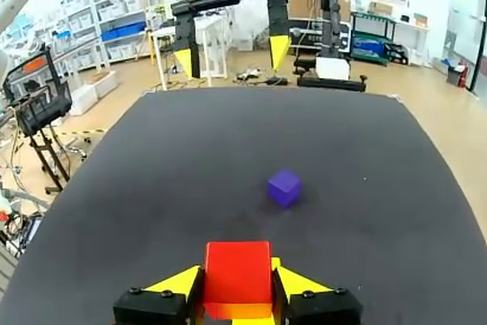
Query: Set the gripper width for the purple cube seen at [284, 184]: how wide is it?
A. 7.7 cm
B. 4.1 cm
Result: B.
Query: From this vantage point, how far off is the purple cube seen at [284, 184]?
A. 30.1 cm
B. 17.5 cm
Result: A.
